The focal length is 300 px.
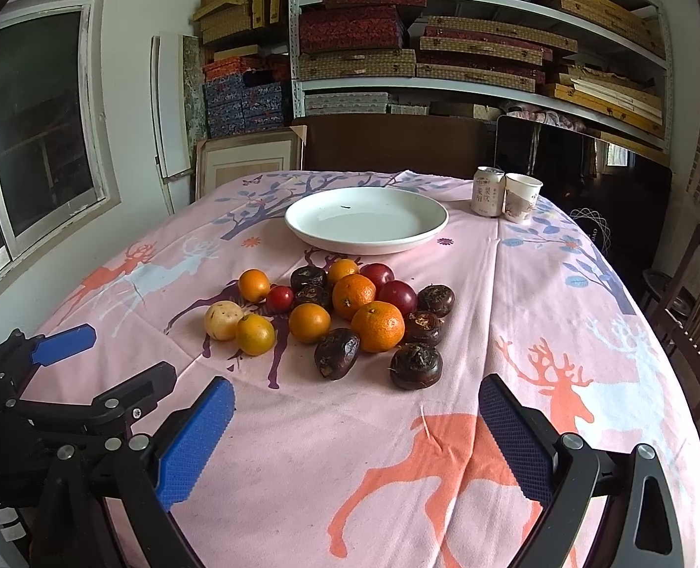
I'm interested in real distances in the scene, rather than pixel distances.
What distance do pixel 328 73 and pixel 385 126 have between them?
37.2 cm

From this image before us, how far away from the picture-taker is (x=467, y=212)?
1.797ft

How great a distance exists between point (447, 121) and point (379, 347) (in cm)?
121.6

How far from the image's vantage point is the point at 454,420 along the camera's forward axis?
0.657 ft

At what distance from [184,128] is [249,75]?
18.18 inches

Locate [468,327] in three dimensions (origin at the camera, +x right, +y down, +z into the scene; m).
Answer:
(0.118, 0.043, 0.285)

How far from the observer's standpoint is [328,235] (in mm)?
464

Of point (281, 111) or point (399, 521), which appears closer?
point (399, 521)

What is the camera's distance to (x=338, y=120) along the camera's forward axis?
1.253 metres

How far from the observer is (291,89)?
4.178ft

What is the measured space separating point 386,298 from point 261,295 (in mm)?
139

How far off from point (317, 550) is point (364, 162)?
4.533ft

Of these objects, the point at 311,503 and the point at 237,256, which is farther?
the point at 237,256

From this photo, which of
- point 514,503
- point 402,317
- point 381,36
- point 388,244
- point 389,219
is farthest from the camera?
point 381,36

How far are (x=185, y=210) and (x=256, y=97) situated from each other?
1.102 m

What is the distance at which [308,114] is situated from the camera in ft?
4.293

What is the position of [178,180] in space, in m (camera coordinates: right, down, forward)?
(-0.951, -0.577, 1.425)

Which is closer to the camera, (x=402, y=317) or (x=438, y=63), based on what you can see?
(x=402, y=317)

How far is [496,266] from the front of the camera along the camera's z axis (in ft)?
1.247

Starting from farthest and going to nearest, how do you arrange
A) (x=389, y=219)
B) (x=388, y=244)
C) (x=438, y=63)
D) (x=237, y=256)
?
(x=438, y=63)
(x=389, y=219)
(x=237, y=256)
(x=388, y=244)

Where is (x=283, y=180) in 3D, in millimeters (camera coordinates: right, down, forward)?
(-174, -270, 750)

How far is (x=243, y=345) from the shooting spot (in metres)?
0.259

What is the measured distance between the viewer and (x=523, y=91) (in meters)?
0.959
